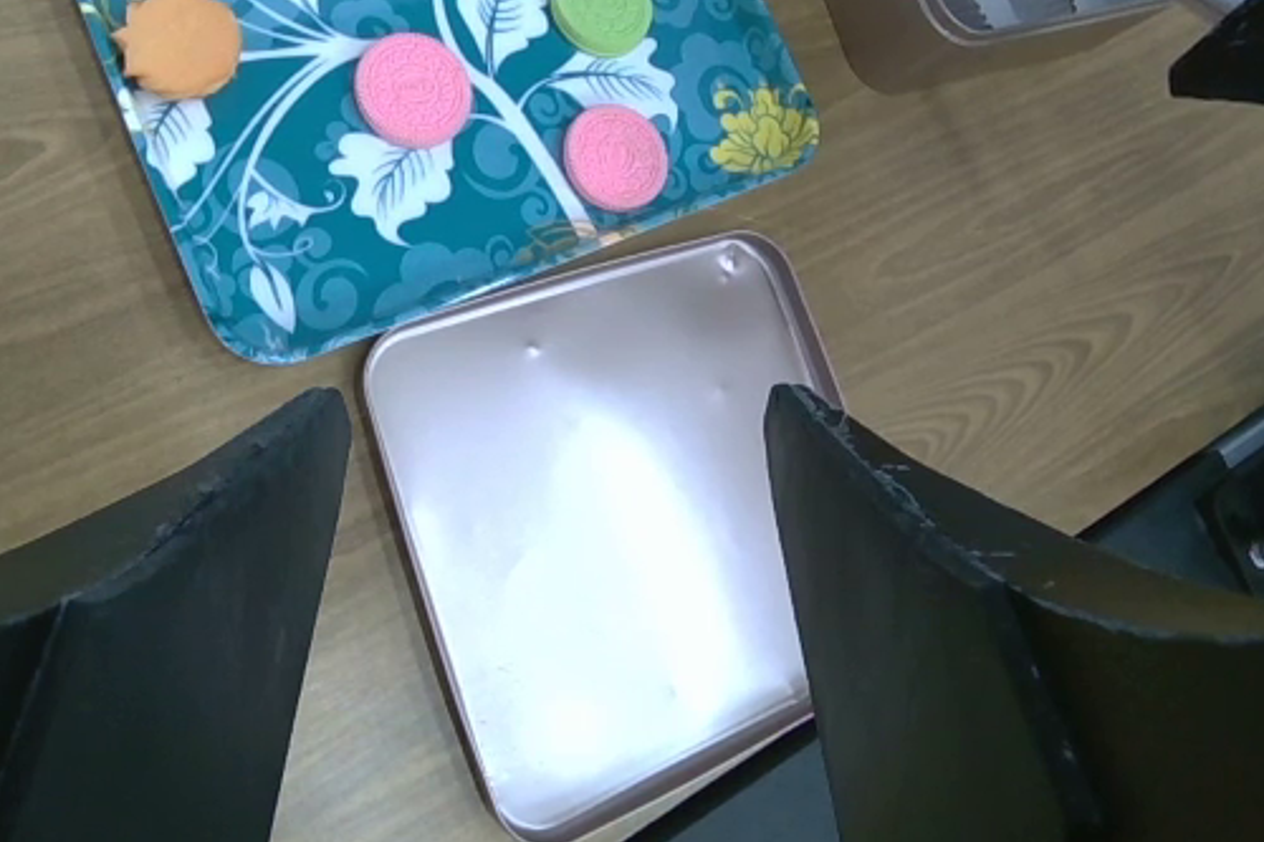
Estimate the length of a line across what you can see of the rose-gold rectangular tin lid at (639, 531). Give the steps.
True span ≈ 19.1 cm
Edge pixels: (564, 277), (710, 772)
Span in pixels = √((710 − 564)² + (772 − 277)²) = 516 px
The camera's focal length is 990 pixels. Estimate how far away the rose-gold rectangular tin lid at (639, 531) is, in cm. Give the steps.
Depth = focal length × true span / span in pixels = 990 × 19.1 / 516 = 36.6 cm
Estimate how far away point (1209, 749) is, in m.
0.052
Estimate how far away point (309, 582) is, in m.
0.131
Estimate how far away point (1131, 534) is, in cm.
45.9
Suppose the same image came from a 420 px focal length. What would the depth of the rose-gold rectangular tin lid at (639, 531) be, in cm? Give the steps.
Depth = focal length × true span / span in pixels = 420 × 19.1 / 516 = 15.5 cm
